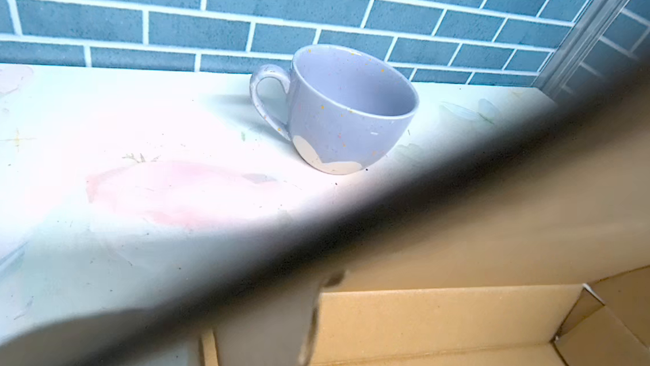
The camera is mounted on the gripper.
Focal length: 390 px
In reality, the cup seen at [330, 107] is 11.9 cm wide.
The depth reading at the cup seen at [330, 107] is 31.8 cm.
